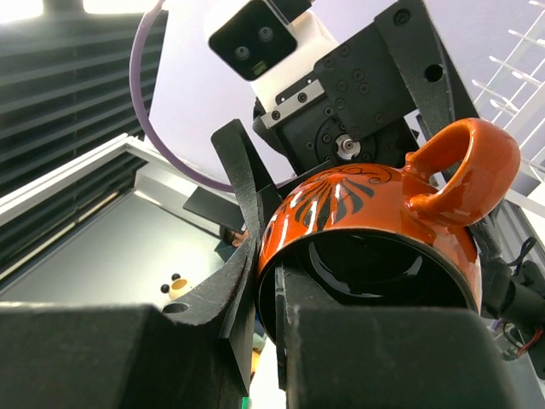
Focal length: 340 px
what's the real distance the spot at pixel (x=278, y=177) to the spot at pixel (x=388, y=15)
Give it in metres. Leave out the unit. 0.68
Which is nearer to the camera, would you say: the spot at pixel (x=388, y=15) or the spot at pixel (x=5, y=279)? spot at pixel (x=388, y=15)
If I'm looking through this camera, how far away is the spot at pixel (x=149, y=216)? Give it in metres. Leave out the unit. 3.31
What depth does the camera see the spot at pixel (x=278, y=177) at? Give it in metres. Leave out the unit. 0.83
